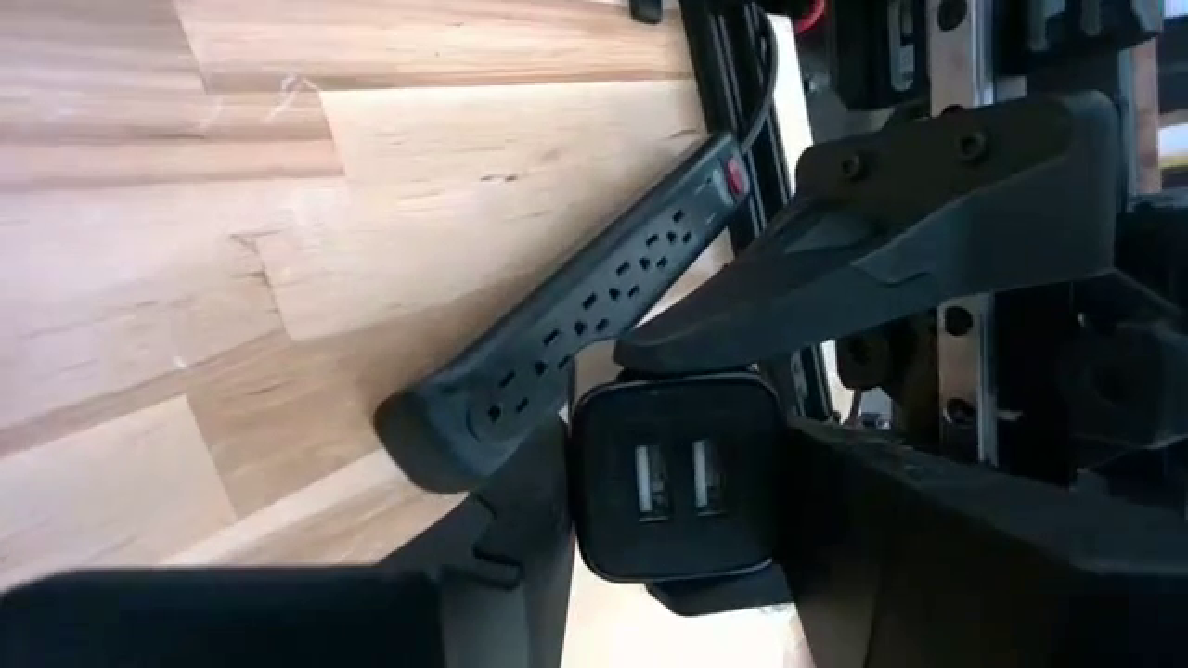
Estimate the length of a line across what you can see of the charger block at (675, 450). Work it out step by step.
Real size ≈ 3.1 cm
Endpoints: (675, 379), (675, 579)
Apparent size = 579 − 379 = 200 px
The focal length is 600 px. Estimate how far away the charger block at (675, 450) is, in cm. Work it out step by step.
Depth = focal length × real size / apparent size = 600 × 3.1 / 200 = 9.3 cm
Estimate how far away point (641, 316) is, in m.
0.297
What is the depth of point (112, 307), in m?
0.169
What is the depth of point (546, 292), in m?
0.256
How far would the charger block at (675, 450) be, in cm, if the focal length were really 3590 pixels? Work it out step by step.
Depth = focal length × real size / apparent size = 3590 × 3.1 / 200 = 55.6 cm
